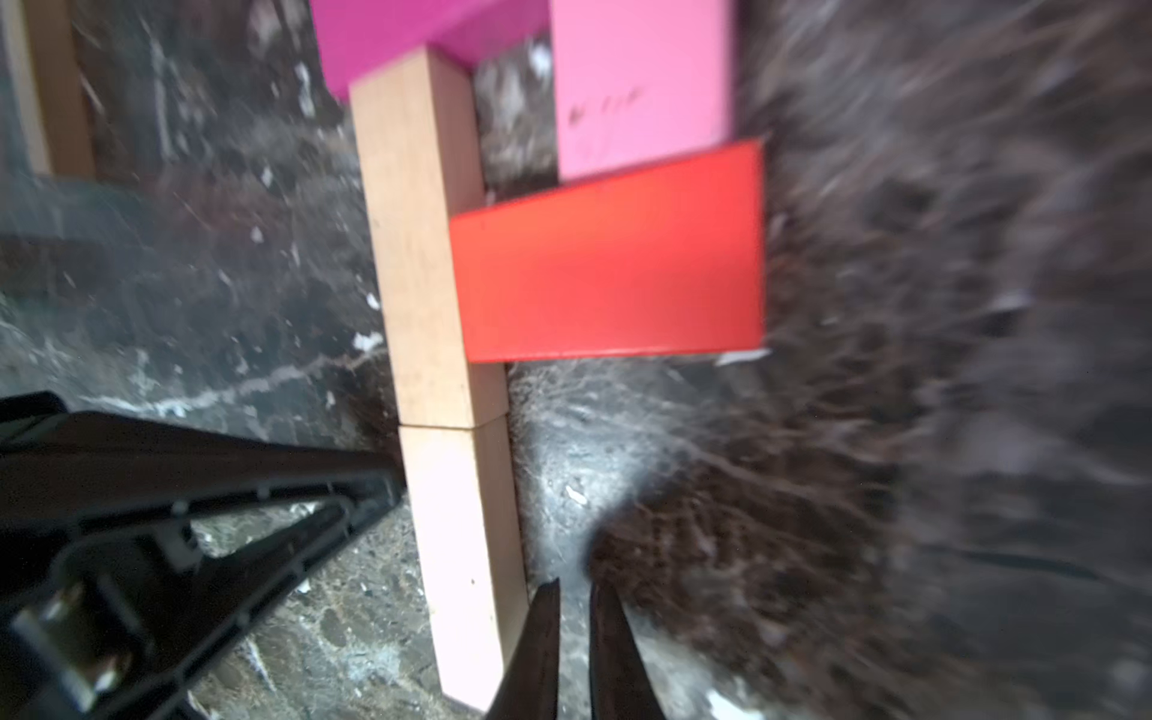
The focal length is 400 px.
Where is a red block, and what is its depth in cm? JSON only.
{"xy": [618, 266], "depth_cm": 7.2}
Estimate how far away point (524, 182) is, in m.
0.09
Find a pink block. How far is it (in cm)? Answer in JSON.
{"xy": [645, 61], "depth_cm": 6.4}
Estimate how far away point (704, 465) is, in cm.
8.6
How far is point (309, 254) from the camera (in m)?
0.13
